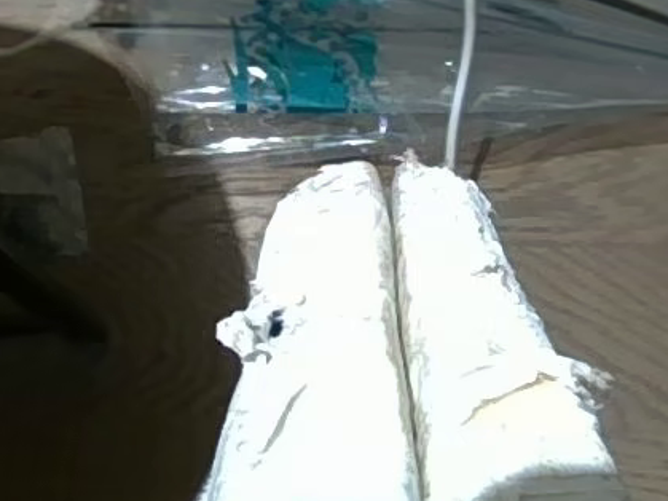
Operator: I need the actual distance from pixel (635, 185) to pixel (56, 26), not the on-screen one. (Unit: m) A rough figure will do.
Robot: 0.48 m
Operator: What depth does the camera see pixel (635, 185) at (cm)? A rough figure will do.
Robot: 79 cm
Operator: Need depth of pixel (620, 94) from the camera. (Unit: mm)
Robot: 754 mm
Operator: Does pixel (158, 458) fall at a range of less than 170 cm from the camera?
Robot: yep
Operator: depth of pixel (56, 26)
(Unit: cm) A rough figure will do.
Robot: 85 cm
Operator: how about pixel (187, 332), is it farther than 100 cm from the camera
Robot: nope
